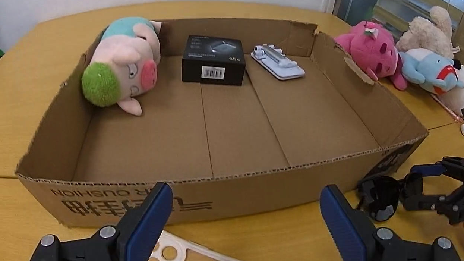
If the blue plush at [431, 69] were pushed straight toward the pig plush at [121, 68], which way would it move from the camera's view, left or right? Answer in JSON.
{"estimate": "left"}
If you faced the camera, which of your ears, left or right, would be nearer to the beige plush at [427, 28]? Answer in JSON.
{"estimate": "left"}
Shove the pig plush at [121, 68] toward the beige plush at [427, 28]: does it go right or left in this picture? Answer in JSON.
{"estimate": "right"}
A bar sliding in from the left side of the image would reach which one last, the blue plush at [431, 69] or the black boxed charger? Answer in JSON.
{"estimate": "the blue plush"}
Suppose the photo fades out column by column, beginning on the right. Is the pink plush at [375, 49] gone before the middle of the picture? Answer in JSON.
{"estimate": "yes"}
